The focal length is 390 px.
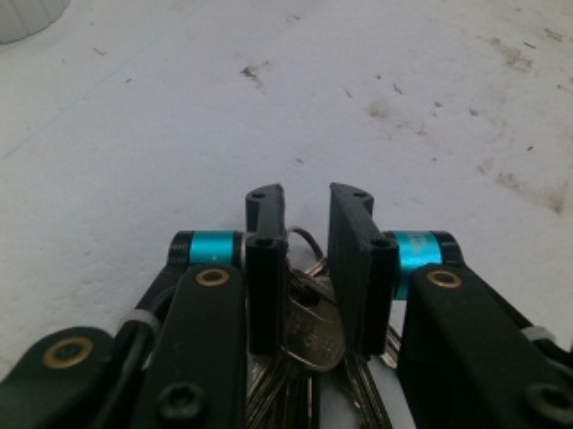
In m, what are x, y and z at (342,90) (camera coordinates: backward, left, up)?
(-0.150, -0.022, 0.048)

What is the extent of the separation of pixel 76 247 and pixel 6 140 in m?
0.048

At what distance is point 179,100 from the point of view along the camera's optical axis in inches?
5.44

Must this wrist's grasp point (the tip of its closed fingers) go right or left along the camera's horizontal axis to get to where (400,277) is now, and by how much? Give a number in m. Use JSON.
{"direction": "right", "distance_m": 0.018}

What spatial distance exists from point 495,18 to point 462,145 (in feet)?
0.281

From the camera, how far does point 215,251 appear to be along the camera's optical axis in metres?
0.082

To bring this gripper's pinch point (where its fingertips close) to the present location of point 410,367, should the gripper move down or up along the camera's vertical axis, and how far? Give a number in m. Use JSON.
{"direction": "down", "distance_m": 0.021}

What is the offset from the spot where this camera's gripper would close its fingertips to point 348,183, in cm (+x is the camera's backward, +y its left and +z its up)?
(-1.6, -1.5, 1.8)

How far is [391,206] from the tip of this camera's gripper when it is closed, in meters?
0.033

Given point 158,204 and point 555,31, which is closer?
point 158,204

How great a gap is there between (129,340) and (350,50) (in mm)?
143

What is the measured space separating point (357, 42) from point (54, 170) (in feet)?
0.418

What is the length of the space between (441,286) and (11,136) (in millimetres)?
134

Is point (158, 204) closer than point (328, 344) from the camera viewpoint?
No

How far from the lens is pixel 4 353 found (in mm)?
93

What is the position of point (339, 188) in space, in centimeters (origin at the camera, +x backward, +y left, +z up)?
(-10.0, -1.3, 0.7)

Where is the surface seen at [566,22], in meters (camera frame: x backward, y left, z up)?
(-0.191, -0.134, 0.093)

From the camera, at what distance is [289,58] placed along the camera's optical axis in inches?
6.13

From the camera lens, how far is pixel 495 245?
0.412 ft

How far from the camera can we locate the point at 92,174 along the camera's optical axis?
120mm

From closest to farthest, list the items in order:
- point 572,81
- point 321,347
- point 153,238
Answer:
1. point 321,347
2. point 153,238
3. point 572,81

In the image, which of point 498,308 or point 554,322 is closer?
point 498,308

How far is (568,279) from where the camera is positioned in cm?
12.3

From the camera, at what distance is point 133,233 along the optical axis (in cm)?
11.2

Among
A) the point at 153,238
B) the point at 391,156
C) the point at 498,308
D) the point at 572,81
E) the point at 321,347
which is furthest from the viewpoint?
the point at 572,81

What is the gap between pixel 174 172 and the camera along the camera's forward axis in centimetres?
12.4

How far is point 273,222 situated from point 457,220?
76 mm
